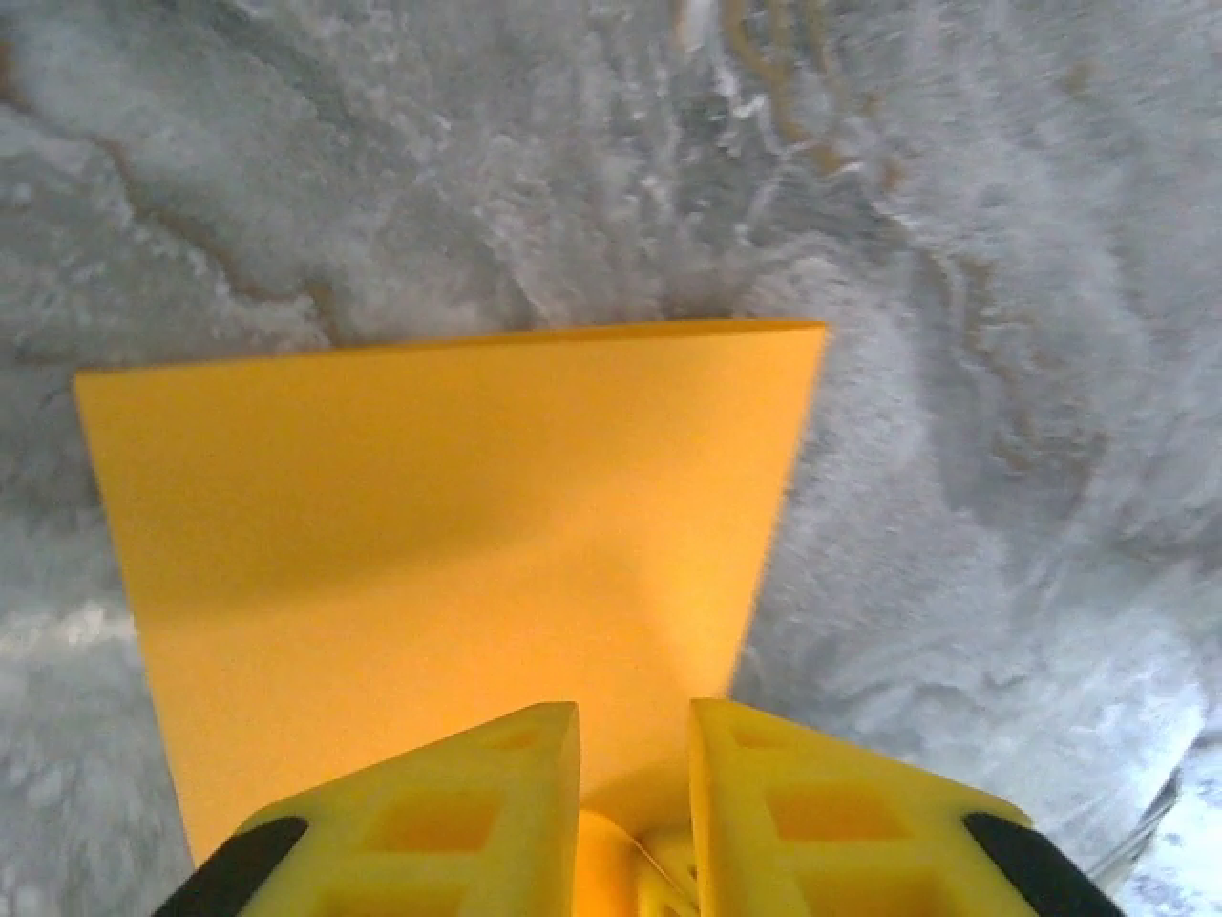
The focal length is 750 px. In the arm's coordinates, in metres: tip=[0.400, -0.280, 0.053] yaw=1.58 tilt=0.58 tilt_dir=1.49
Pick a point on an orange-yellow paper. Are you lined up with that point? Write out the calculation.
Orange-yellow paper: at (388, 549)
Where the gripper would land: (523, 611)
Gap right in the image: about -0.018 m
Gap up in the image: about 0.019 m
Image right, in the arm's axes = (cos(yaw), sin(yaw)) = (cos(1.58), sin(1.58)) = (-0.009, 1.000)
Image up, in the arm's axes = (-sin(yaw), cos(yaw)) = (-1.000, -0.009)
Move = gap right * image right + gap up * image up = -0.018 * (-0.009, 1.000) + 0.019 * (-1.000, -0.009) = (-0.019, -0.018) m
Goal = tip + move = (0.400, -0.280) + (-0.019, -0.018) = (0.381, -0.298) m
Length of the move = sqrt((-0.019)^2 + (-0.018)^2) = 0.026 m
Lined up (within 0.02 m)? 0.026 >= 0.02, so no
